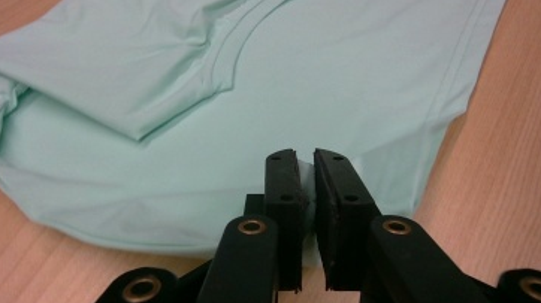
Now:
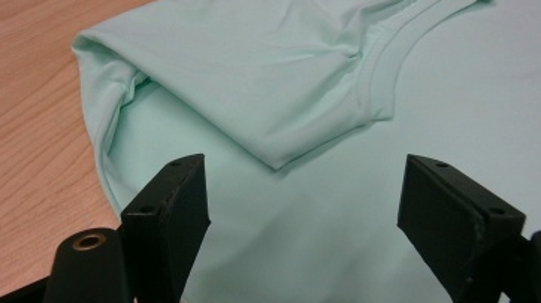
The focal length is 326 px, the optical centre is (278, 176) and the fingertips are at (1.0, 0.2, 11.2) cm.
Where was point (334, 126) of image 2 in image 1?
[181, 101]
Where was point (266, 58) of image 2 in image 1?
[128, 57]
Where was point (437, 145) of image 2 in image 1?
[269, 103]
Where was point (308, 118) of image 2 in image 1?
[162, 98]
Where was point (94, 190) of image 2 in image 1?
out of view
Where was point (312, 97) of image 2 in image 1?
[166, 82]
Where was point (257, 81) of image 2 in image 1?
[120, 76]
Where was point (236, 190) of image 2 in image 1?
[106, 160]
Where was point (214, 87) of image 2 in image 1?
[85, 86]
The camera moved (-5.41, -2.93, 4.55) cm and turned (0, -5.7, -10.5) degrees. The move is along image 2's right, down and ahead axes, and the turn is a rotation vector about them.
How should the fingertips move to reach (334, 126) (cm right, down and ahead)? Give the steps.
Match in image 1: (181, 101)
Lens distortion: small
Corrected for the turn = (181, 101) rotated by (0, 5.7, 10.5) degrees = (230, 90)
Parallax in x = 230 − 334 = -104 px
Pixels from centre = 230 − 278 = -48 px
Depth = (focal length × move right − pixels from centre × move ahead) ÷ parallax = (326 × (-5.41) − (-48) × 4.55) ÷ (-104) = (-1763.66 − (-218.4)) ÷ (-104) = -1545.26 ÷ (-104) = 14.9 cm
Right of the camera = (x − centre x) × depth ÷ focal length = (334 − 278) × 14.9 ÷ 326 = 2.6 cm
Down from the camera = (y − centre y) × depth ÷ focal length = (126 − 176) × 14.9 ÷ 326 = -2.3 cm
Offset = (right, down, depth) − fingertips = (2.6, -2.3, 14.9) − (1.0, 0.2, 11.2) = (1.6, -2.5, 3.7) cm
Would the fingertips close on that exact spot? no
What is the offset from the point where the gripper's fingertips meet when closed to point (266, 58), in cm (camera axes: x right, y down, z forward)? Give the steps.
Match in image 1: (128, 57)
Lens distortion: small
Corrected for the turn = (128, 57) rotated by (0, 5.7, 10.5) degrees = (188, 40)
Parallax in x = 188 − 266 = -78 px
Pixels from centre = 188 − 278 = -90 px
Depth = (focal length × move right − pixels from centre × move ahead) ÷ parallax = (326 × (-5.41) − (-90) × 4.55) ÷ (-78) = (-1763.66 − (-409.5)) ÷ (-78) = -1354.16 ÷ (-78) = 17.4 cm
Right of the camera = (x − centre x) × depth ÷ focal length = (266 − 278) × 17.4 ÷ 326 = -0.6 cm
Down from the camera = (y − centre y) × depth ÷ focal length = (58 − 176) × 17.4 ÷ 326 = -6.3 cm
Offset = (right, down, depth) − fingertips = (-0.6, -6.3, 17.4) − (1.0, 0.2, 11.2) = (-1.6, -6.5, 6.2) cm
Would the fingertips close on that exact spot? no
